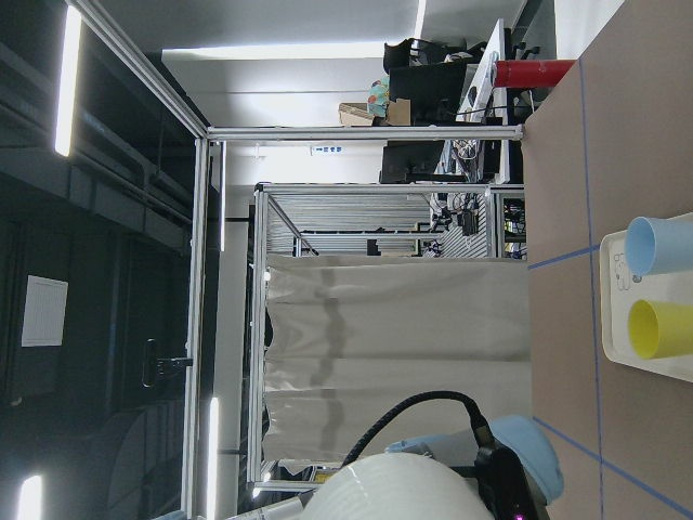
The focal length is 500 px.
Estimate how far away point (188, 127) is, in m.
1.353
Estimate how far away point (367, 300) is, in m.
1.946
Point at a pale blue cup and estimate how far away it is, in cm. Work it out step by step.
Pixel: (657, 243)
Edges: (658, 219), (658, 273)
Size in the image = 273 - 219 = 54 px
True size ≈ 6.7 cm
Depth = focal length · true size / size in the image = 500 · 6.7 / 54 = 62.0 cm
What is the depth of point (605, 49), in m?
0.919
